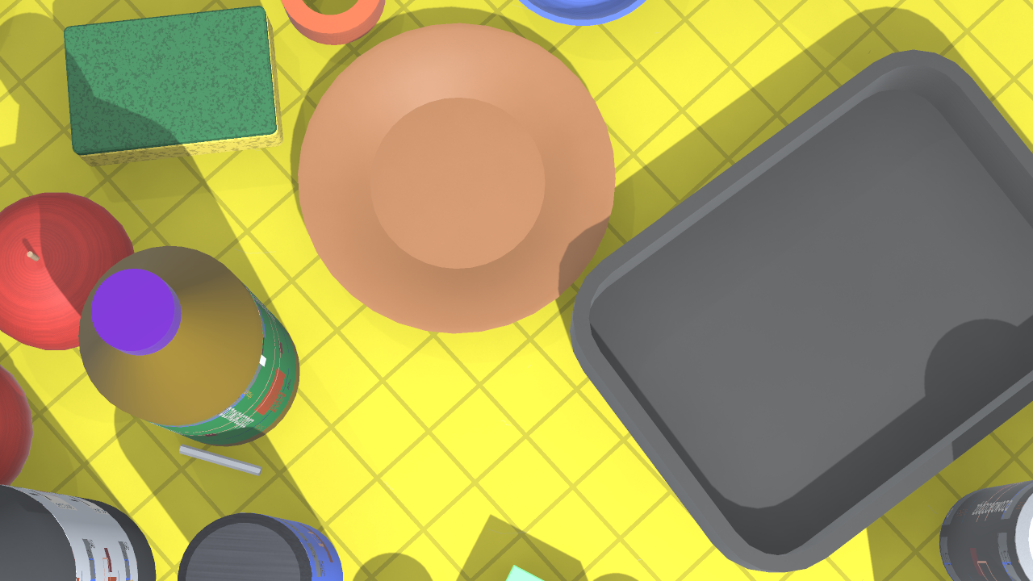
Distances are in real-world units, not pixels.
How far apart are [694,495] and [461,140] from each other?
0.206 meters

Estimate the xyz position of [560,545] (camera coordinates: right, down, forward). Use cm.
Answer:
(2.1, 11.9, 81.8)

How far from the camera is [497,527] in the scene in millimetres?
820

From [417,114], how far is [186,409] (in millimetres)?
228

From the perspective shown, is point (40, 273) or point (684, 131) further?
point (684, 131)

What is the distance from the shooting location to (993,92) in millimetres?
853

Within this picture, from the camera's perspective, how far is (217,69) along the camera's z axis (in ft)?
2.701

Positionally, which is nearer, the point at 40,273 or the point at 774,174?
the point at 40,273

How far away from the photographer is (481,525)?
820 mm

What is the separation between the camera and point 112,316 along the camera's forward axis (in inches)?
24.68

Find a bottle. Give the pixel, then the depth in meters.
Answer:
[188, 348], 0.656 meters

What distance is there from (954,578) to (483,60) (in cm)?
32.9

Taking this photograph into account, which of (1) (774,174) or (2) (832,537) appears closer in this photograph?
(2) (832,537)

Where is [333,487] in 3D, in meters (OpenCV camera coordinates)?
(-0.086, 0.093, 0.822)

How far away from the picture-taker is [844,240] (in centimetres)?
83.8

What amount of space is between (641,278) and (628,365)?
0.138ft

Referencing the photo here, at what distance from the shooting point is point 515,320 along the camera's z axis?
817 millimetres

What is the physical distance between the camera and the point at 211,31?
826 mm
